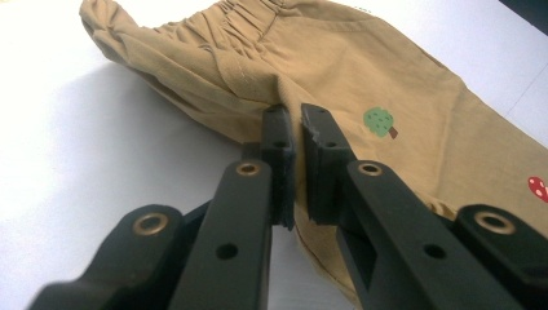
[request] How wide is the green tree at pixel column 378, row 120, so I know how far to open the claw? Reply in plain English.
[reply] To fit around the green tree at pixel column 378, row 120, the fingers should spread 0.029 meters.
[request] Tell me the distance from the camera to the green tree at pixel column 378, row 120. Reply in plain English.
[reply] Looking through the camera, the green tree at pixel column 378, row 120 is about 0.228 meters away.
